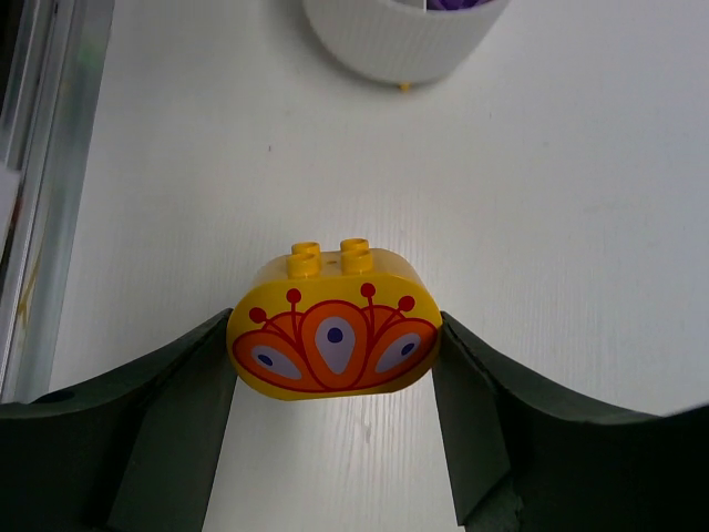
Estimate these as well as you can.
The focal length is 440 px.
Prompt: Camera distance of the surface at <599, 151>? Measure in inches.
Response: 14.2 inches

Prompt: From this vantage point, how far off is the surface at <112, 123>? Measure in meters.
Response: 0.303 meters

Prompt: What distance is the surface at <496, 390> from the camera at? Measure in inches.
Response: 3.3 inches

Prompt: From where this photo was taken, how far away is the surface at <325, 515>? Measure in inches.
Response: 11.3 inches

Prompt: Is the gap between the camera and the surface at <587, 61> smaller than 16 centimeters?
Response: No

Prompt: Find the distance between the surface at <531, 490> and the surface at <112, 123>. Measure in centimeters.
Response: 33.9 centimeters

